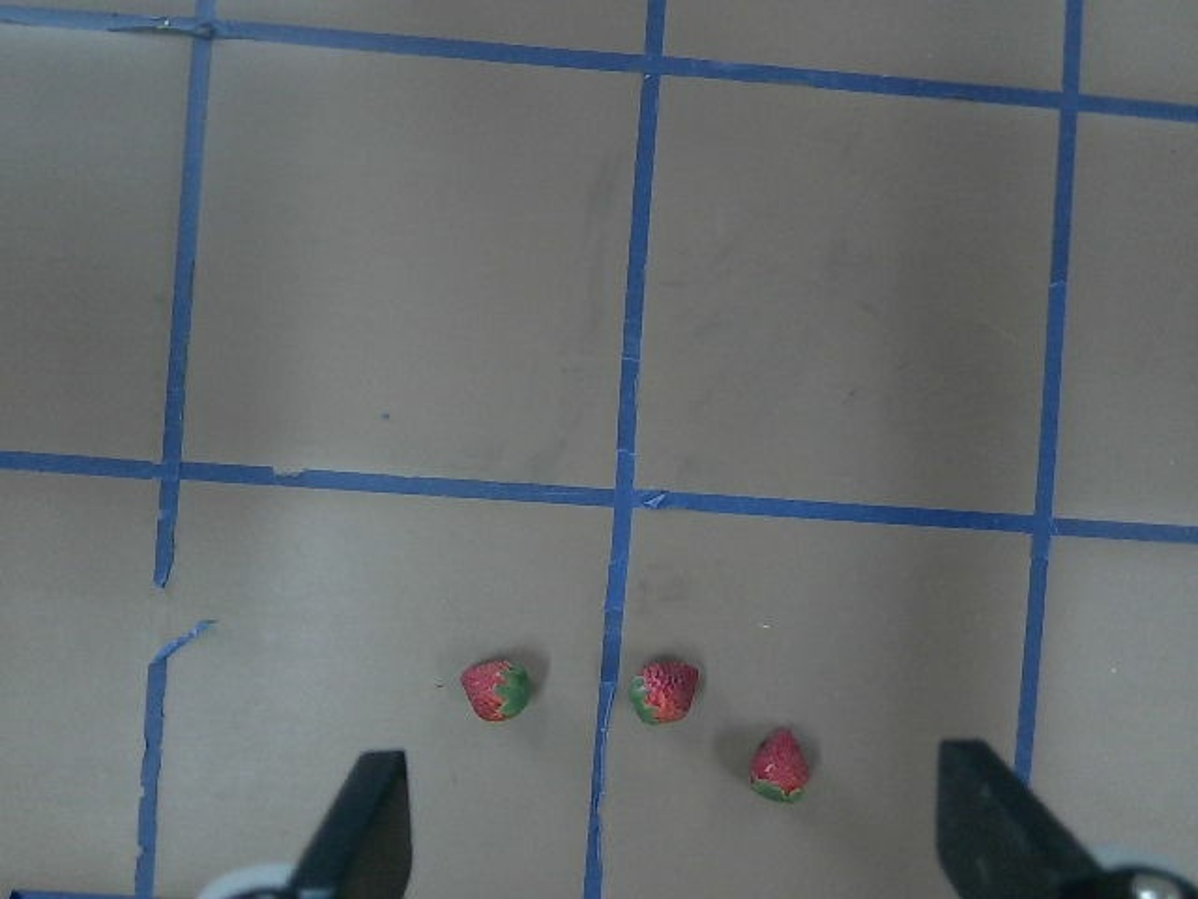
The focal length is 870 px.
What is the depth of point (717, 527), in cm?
48.0
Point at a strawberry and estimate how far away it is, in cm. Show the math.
Pixel: (663, 688)
Edge pixels: (629, 692), (693, 692)
Apparent size = 693 - 629 = 64 px
Real size: about 3.3 cm
Distance from the camera = focal length * real size / apparent size = 870 * 3.3 / 64 = 44.9 cm
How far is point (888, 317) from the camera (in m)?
0.482
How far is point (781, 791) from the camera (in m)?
0.453
